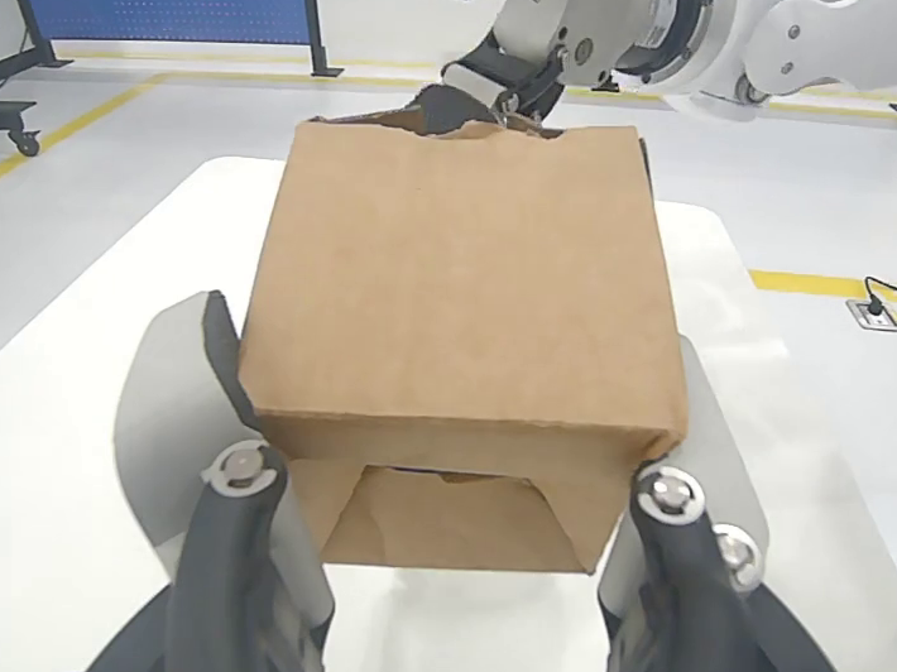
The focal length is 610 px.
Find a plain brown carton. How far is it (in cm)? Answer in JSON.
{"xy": [460, 360], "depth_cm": 10.4}
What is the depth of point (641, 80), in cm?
32.0
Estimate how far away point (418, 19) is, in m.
2.838
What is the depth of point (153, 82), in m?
2.897
